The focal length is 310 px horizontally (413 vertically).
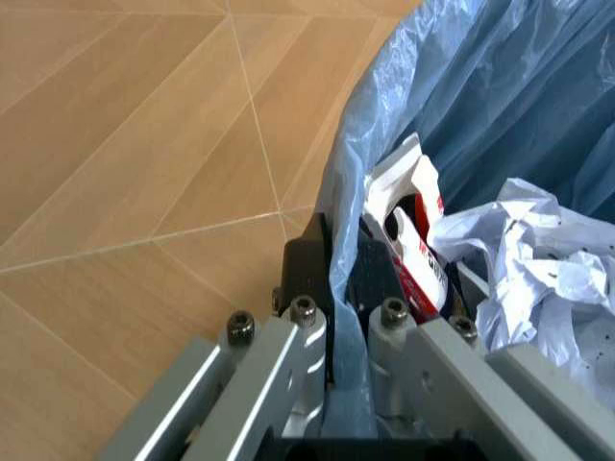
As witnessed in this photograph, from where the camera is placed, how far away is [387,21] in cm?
84.1

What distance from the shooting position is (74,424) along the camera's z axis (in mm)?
369

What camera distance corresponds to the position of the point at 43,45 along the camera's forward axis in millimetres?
556

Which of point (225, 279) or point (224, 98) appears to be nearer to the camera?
point (225, 279)

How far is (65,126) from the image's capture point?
20.05 inches

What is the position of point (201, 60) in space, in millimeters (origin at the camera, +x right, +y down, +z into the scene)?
(-212, -263, 633)

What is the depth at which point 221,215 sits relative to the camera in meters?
0.516

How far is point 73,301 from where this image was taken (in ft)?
1.369

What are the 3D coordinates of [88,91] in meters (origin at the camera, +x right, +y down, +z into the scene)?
(-0.381, -0.186, 0.543)

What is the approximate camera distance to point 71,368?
1.278ft

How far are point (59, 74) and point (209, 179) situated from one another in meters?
0.302

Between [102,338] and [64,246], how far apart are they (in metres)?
0.120

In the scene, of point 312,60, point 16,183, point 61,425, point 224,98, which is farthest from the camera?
point 312,60

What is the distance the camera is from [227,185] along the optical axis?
0.539 metres

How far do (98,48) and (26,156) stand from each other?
20.7cm

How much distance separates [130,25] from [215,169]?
312 millimetres

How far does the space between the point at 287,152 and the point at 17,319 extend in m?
0.438

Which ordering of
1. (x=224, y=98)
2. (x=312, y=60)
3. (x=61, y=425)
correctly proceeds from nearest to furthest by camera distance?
(x=61, y=425) < (x=224, y=98) < (x=312, y=60)

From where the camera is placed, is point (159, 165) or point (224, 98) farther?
point (224, 98)

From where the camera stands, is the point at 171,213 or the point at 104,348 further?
the point at 171,213

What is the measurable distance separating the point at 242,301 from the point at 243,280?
0.025m

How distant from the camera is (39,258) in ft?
1.400

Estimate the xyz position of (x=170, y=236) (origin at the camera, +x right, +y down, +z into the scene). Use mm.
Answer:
(-209, 4, 483)
